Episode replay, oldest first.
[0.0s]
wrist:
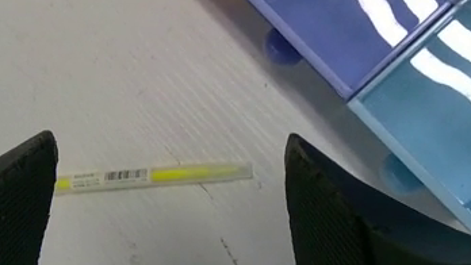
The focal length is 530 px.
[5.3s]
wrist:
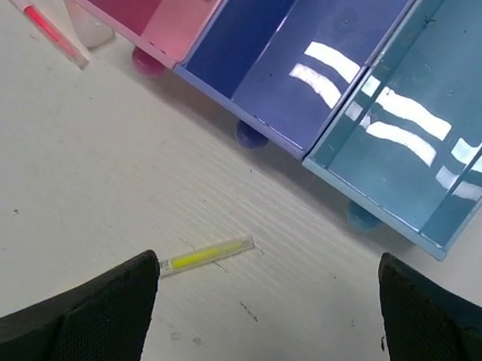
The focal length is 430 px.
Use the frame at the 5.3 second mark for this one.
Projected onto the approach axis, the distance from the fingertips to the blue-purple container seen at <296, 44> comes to 16.3 cm.
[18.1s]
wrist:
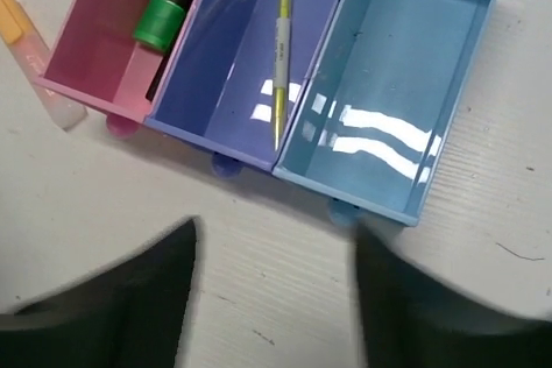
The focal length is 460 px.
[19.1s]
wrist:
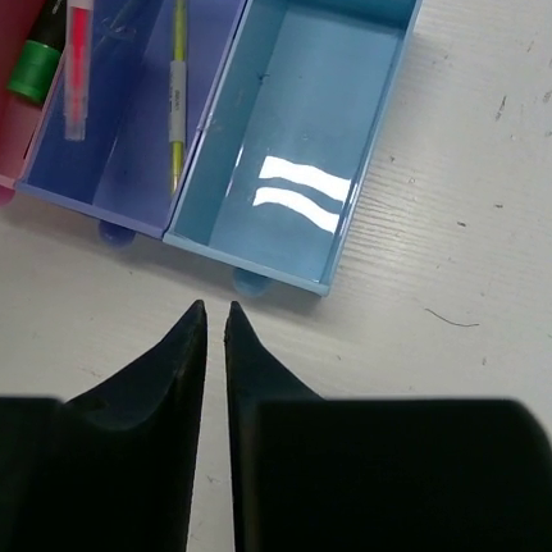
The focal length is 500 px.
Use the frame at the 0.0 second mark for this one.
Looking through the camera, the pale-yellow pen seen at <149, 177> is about 29.0 cm away.
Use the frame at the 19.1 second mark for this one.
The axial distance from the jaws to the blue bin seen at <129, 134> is 16.3 cm.
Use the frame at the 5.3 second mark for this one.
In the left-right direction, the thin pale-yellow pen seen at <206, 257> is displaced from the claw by 4.5 cm left.
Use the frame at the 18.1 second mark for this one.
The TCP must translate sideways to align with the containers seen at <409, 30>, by 8.1 cm right.
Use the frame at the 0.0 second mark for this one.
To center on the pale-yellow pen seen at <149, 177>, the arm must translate left.
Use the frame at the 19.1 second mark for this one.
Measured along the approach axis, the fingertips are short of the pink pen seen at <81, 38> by 11.7 cm.
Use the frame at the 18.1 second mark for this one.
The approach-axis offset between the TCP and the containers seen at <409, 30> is 18.0 cm.
